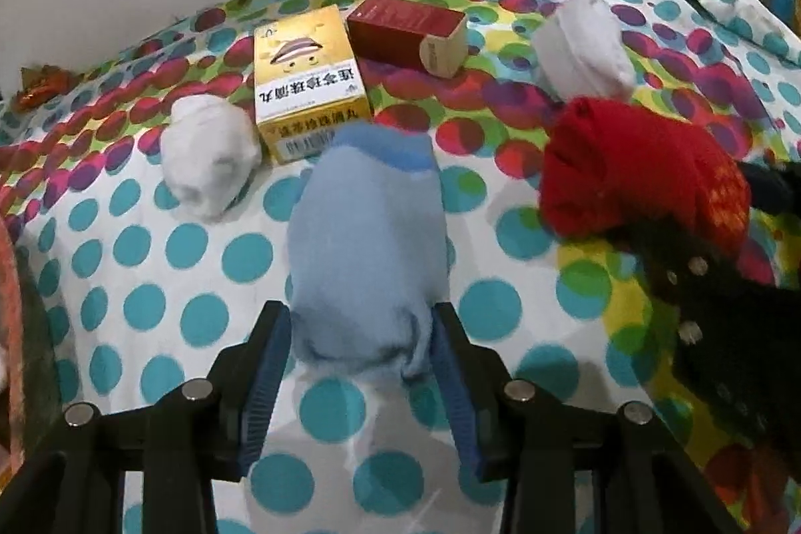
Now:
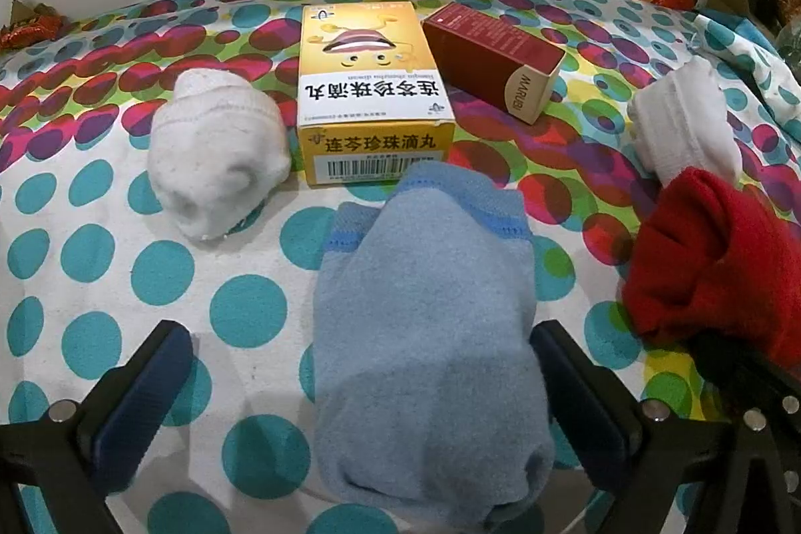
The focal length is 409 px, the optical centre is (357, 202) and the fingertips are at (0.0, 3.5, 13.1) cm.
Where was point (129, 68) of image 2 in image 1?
[135, 104]
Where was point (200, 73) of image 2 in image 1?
[187, 99]
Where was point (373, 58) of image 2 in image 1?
[306, 61]
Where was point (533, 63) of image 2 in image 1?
[434, 32]
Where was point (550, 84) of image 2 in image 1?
[460, 42]
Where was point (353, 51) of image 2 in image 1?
[292, 59]
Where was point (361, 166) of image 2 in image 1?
[310, 141]
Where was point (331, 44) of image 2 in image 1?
[276, 57]
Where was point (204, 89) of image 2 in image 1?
[191, 111]
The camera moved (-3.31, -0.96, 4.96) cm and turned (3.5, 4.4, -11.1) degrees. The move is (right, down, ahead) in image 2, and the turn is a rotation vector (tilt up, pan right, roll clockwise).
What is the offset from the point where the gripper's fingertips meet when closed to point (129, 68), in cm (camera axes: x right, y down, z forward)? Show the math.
Match in image 1: (135, 104)
Lens distortion: too large to triangulate
Depth by eye ≈ 19.8 cm
Right of the camera ≈ -13.0 cm
Down from the camera ≈ -7.6 cm
From the fingertips = (right, down, depth) - fingertips = (-13.0, -7.6, 19.8) - (0.0, 3.5, 13.1) = (-13.0, -11.1, 6.7) cm
Between the fingers? no
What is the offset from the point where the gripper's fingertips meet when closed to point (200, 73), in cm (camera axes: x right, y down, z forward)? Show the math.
Match in image 1: (187, 99)
Lens distortion: too large to triangulate
Depth by eye ≈ 14.5 cm
Right of the camera ≈ -6.1 cm
Down from the camera ≈ -5.0 cm
From the fingertips = (right, down, depth) - fingertips = (-6.1, -5.0, 14.5) - (0.0, 3.5, 13.1) = (-6.1, -8.5, 1.4) cm
Between the fingers? no
